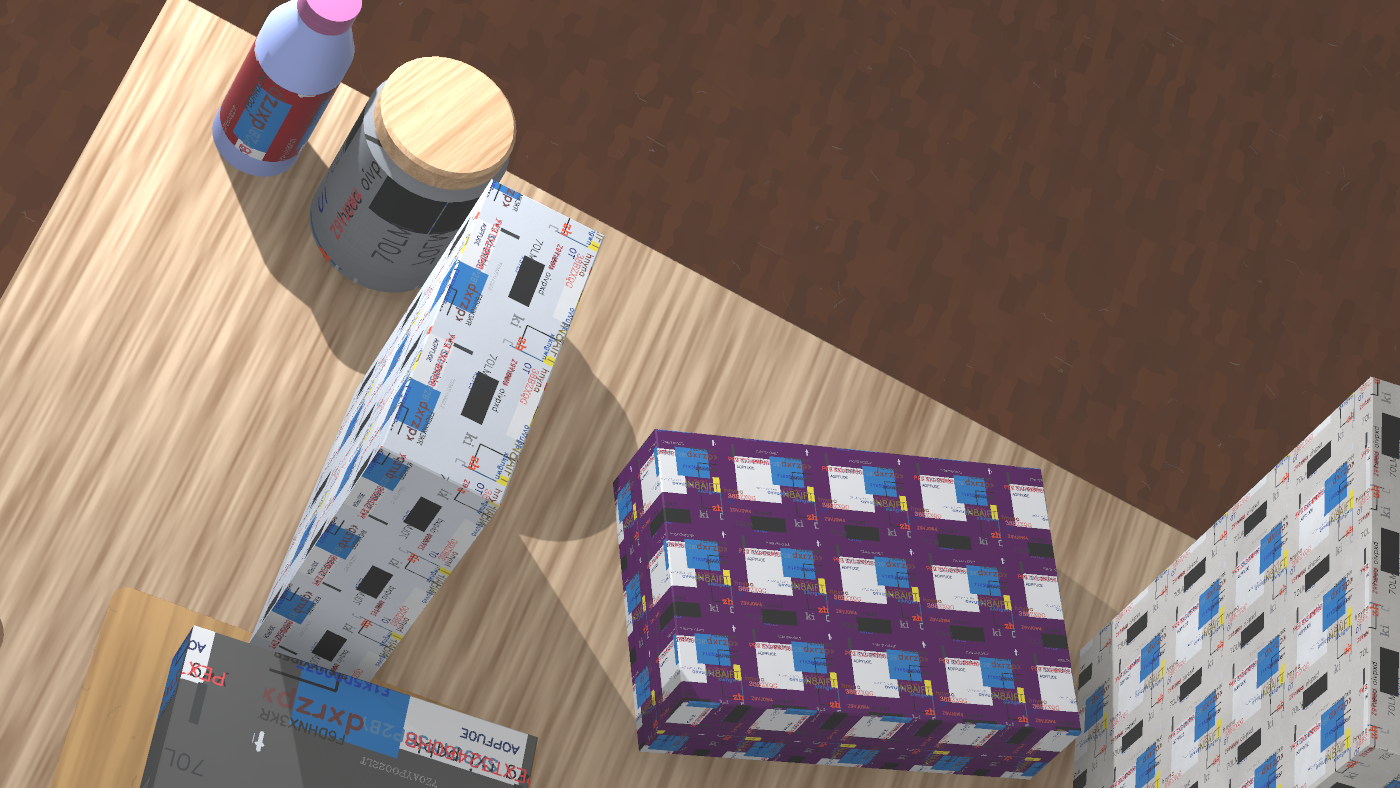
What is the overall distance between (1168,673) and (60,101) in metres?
1.25

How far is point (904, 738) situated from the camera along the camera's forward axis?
204.2cm

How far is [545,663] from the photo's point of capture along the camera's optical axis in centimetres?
202.9

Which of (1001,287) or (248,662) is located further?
(1001,287)

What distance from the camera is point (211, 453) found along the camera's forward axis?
2.01 m

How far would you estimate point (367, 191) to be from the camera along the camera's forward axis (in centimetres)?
203.4

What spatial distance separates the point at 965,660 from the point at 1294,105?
1.52m

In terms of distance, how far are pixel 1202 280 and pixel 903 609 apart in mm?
1341

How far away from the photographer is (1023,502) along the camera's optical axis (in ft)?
6.93

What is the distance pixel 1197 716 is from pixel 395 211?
473mm

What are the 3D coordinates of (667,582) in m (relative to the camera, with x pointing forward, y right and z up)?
(2.011, -0.016, -0.094)

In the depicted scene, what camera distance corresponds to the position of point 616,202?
3149mm

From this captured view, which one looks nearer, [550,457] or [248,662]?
[248,662]

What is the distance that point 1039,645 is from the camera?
2073 mm

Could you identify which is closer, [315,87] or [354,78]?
[315,87]

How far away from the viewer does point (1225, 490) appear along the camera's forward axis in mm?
3242

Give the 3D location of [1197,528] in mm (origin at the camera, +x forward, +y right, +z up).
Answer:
(3212, 396, -107)
